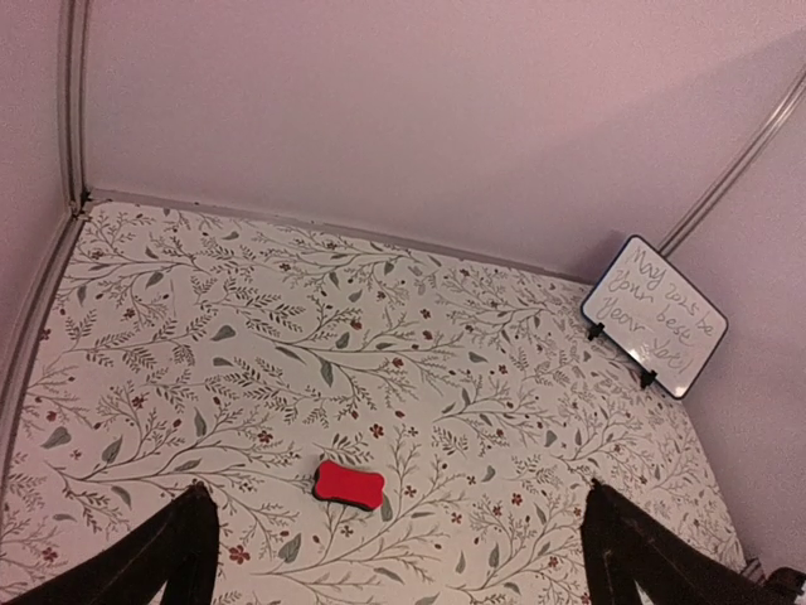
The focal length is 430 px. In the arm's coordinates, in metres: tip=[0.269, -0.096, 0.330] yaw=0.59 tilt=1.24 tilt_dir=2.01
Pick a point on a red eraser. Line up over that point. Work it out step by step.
Red eraser: pixel (357, 488)
Spot straight below the gripper: (250, 585)
Error right in the picture: about 0.091 m
Error up in the picture: about 0.110 m
Picture right, in the arm's axes = (cos(yaw), sin(yaw)) = (cos(0.59), sin(0.59)) = (0.831, 0.556)
Picture up, in the arm's axes = (-sin(yaw), cos(yaw)) = (-0.556, 0.831)
Move = error right * picture right + error up * picture up = 0.091 * (0.831, 0.556) + 0.110 * (-0.556, 0.831) = (0.014, 0.142) m
New position = tip + move = (0.269, -0.096) + (0.014, 0.142) = (0.283, 0.046) m
Length of the move = sqrt(0.014^2 + 0.142^2) = 0.143 m
Lined up before the move (within 0.02 m)? 0.143 >= 0.02, so no
